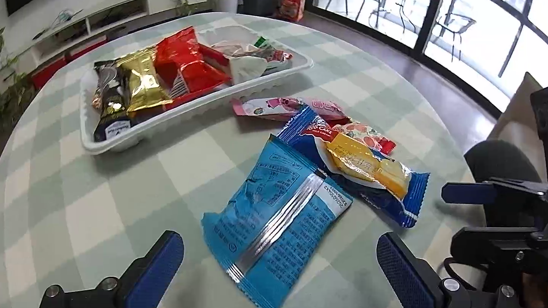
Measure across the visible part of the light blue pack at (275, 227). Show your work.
True size ≈ 7.3 cm
Edges: (235, 193), (310, 257)
Apparent size = √((310 − 235)² + (257 − 193)²) = 99 px
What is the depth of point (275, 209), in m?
0.166
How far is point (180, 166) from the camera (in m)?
0.210
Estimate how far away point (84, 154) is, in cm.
20.3
